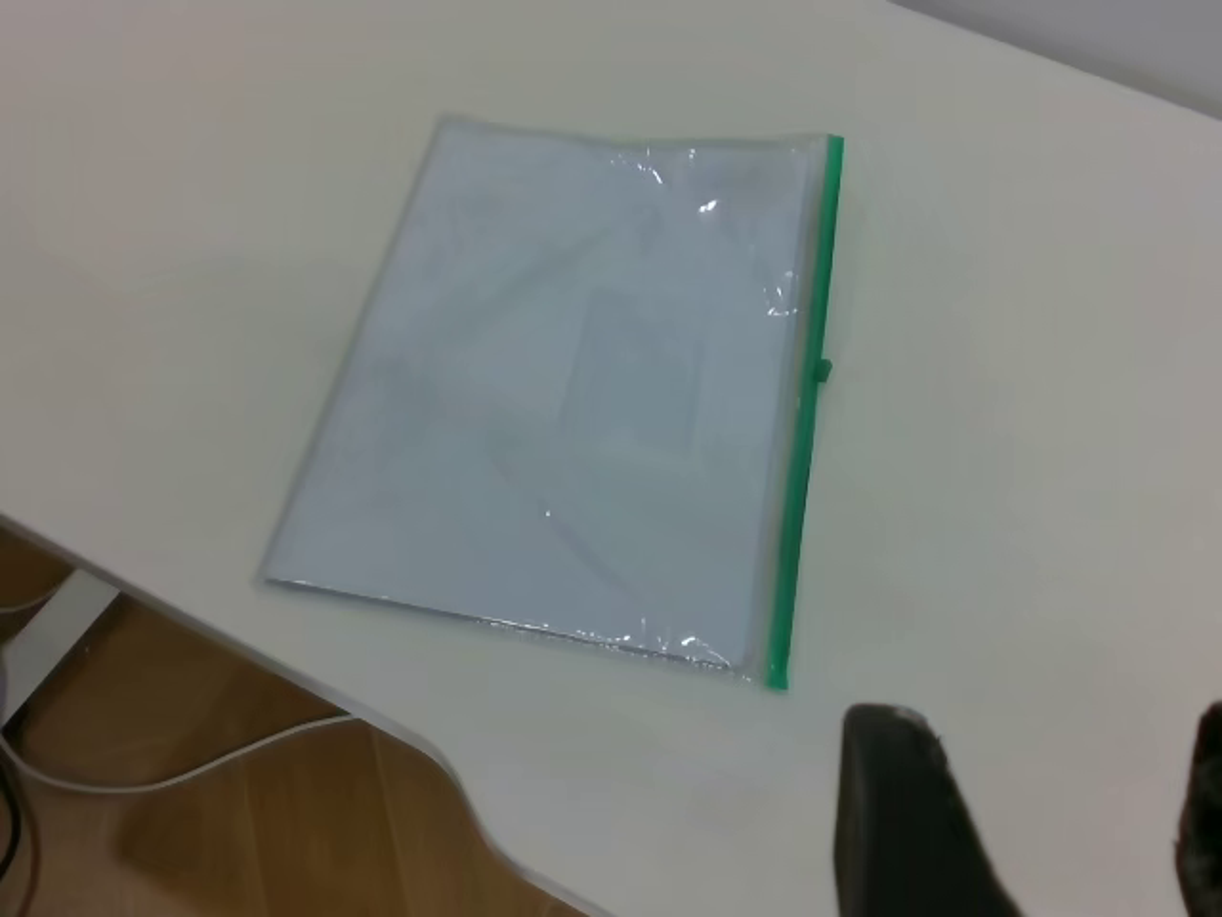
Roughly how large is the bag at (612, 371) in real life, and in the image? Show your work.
Actual span ≈ 23.8 cm
Opposite edges: (359, 318), (814, 415)
Apparent span = sqrt((814 - 359)^2 + (415 - 318)^2) = 465 px
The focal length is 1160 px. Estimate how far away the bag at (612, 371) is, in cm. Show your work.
Distance = focal length * actual span / apparent span = 1160 * 23.8 / 465 = 59.4 cm
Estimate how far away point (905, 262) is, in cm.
62.2
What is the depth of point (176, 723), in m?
1.341
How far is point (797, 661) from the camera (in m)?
0.503
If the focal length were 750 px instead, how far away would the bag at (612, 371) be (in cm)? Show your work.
Distance = focal length * actual span / apparent span = 750 * 23.8 / 465 = 38.4 cm
